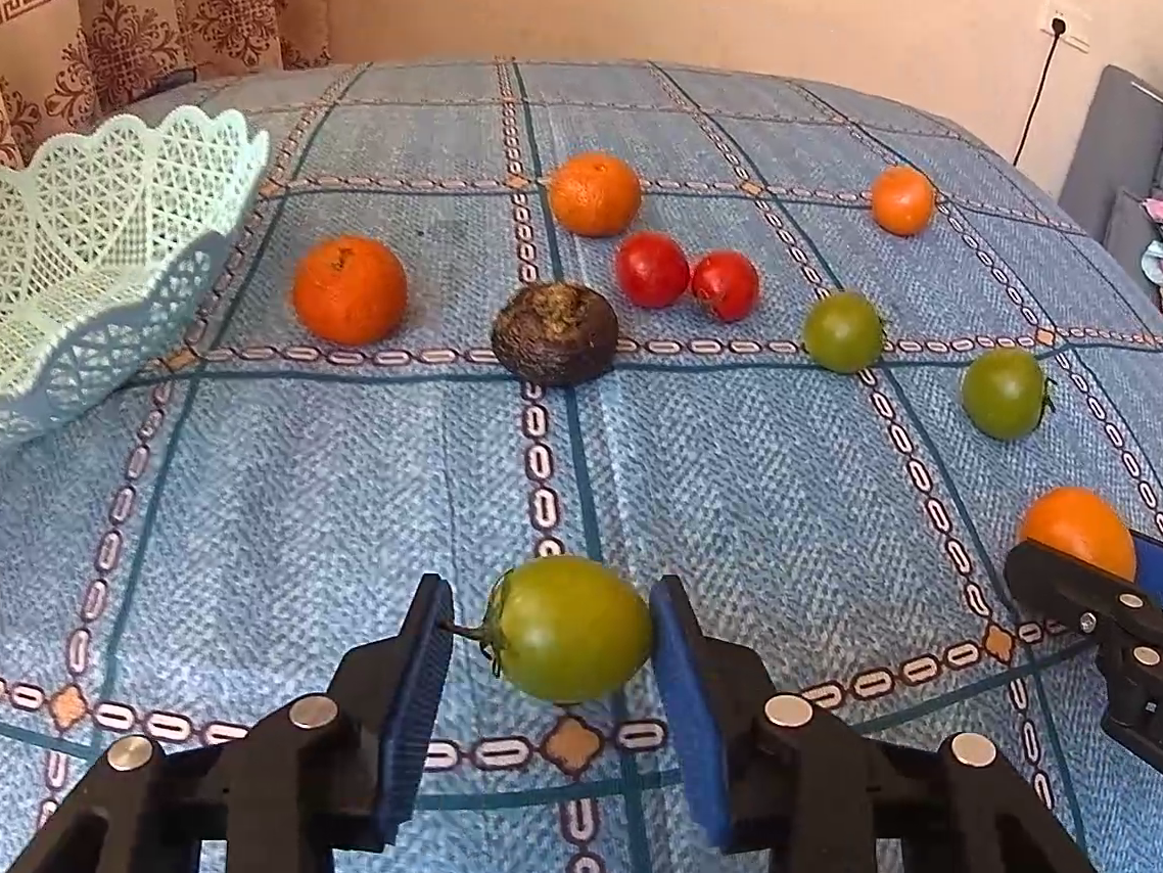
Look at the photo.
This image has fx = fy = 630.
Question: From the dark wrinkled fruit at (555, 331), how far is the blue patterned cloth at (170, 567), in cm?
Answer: 13.3 cm.

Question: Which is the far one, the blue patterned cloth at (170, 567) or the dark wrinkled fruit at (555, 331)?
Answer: The dark wrinkled fruit.

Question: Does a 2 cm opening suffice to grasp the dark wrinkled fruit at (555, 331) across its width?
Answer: No.

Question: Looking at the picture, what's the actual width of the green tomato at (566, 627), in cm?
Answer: 3.0 cm.

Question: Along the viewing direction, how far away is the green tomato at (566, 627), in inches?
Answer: 4.1 in.

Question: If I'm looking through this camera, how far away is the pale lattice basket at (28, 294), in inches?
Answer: 8.8 in.

